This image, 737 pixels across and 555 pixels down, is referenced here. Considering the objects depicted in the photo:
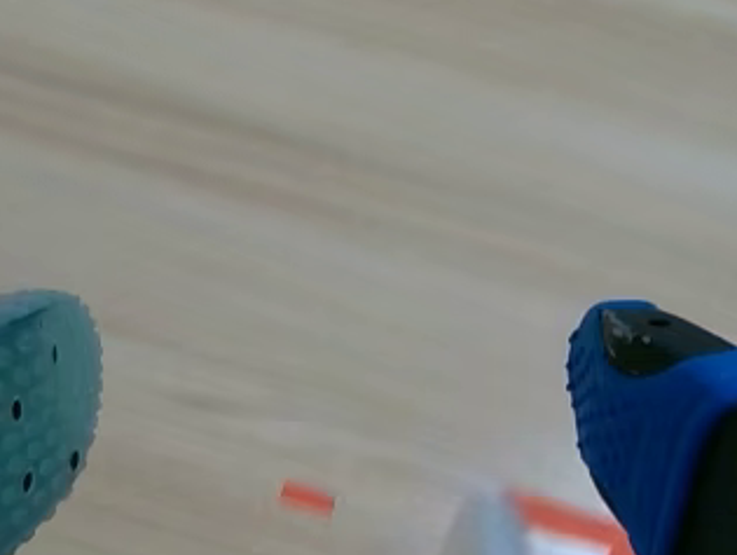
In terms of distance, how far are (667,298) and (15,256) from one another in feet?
0.710

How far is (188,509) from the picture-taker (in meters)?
0.255

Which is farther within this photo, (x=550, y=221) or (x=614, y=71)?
(x=614, y=71)

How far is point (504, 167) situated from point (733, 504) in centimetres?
25.0

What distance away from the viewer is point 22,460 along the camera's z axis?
117mm

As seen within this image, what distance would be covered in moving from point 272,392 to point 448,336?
0.059 meters

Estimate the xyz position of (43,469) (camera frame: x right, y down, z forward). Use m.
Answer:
(-0.043, 0.025, 0.122)

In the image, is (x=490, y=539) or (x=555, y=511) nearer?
(x=490, y=539)

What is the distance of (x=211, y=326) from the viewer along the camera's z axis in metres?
0.290

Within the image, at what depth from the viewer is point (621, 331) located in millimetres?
114

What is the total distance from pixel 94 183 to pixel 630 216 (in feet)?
0.621

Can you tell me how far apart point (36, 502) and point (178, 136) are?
0.228 m

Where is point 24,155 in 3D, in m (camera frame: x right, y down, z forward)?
(-0.119, -0.042, 0.324)

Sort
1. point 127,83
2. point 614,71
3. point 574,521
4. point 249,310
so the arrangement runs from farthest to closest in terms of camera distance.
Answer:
point 614,71, point 127,83, point 249,310, point 574,521

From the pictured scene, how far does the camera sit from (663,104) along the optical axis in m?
0.364

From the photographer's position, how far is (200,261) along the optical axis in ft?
0.998

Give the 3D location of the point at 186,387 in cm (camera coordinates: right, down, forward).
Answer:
(-5.4, 3.3, 27.7)

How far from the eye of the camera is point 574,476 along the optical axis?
0.269 meters

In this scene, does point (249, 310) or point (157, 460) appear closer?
point (157, 460)

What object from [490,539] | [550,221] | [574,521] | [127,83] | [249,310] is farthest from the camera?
[127,83]

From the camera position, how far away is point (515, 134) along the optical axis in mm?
348

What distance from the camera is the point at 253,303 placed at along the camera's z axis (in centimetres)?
29.6

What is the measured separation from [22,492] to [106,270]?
0.187m
